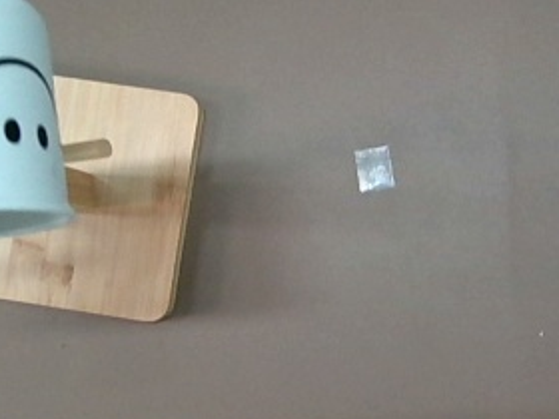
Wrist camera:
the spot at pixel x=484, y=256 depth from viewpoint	0.519 m
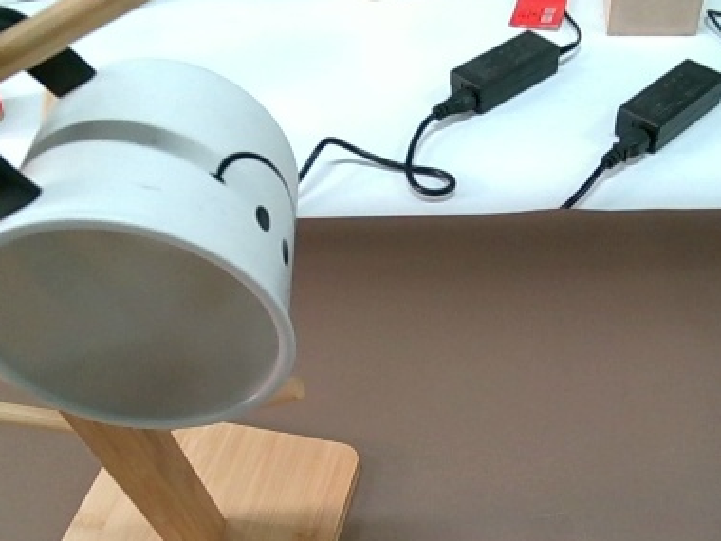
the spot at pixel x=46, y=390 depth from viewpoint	0.241 m
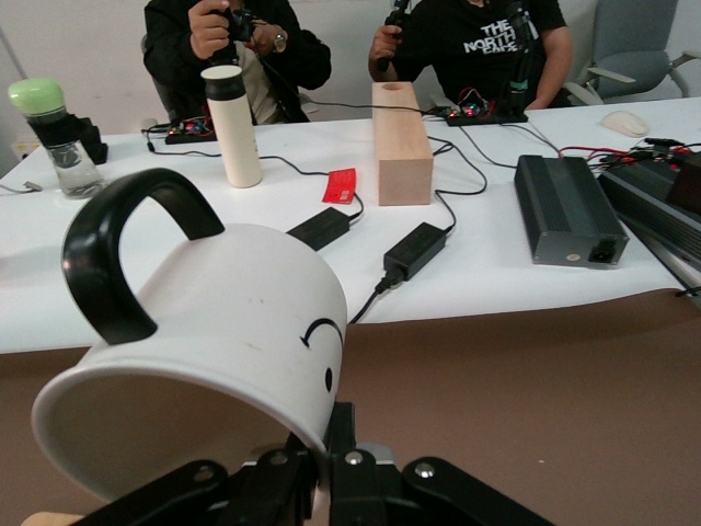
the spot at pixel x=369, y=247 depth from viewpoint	0.687 m
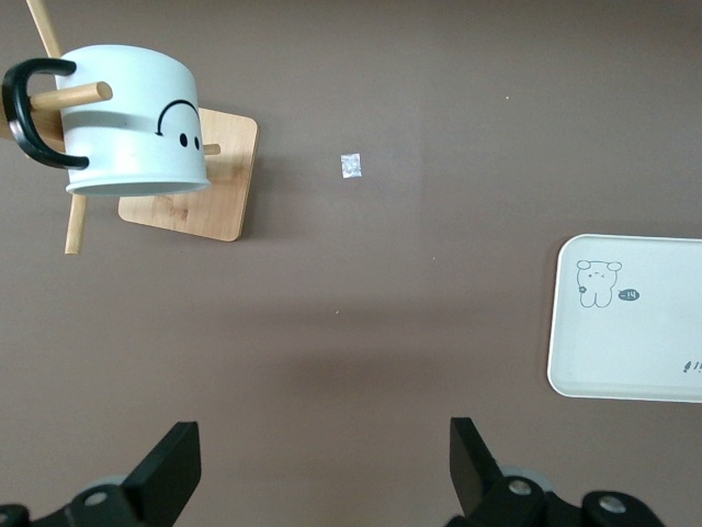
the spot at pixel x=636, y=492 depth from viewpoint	0.592 m
